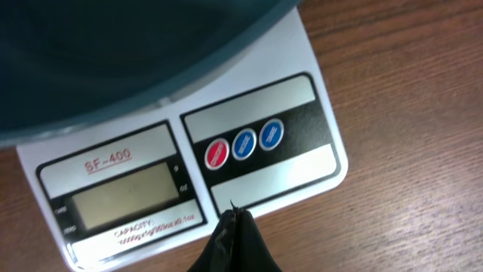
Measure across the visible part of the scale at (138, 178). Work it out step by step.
Physical size ≈ 15.3 cm
Opposite edges: (45, 219), (326, 93)
Size in pixels = √((326 − 45)² + (219 − 93)²) = 308 px
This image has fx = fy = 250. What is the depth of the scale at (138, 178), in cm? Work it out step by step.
Depth = focal length × physical size / size in pixels = 250 × 15.3 / 308 = 12.4 cm
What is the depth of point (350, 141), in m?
0.143
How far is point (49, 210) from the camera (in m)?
0.119
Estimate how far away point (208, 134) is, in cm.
12.1
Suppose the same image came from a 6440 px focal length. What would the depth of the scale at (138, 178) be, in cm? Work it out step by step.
Depth = focal length × physical size / size in pixels = 6440 × 15.3 / 308 = 319.9 cm
